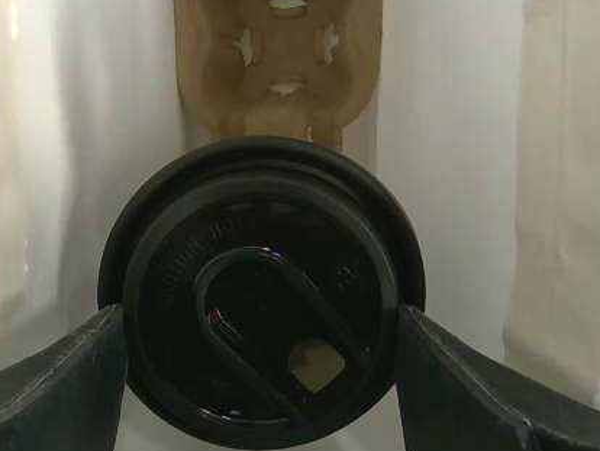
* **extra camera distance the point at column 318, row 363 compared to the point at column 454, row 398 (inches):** 1.9
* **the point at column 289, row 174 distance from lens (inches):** 5.5
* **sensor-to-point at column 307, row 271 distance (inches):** 5.6
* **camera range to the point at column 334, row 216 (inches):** 5.4
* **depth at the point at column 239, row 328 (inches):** 5.6
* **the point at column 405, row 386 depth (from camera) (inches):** 5.1
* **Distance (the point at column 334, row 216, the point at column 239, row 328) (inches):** 1.5
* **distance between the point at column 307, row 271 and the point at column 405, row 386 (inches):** 1.4
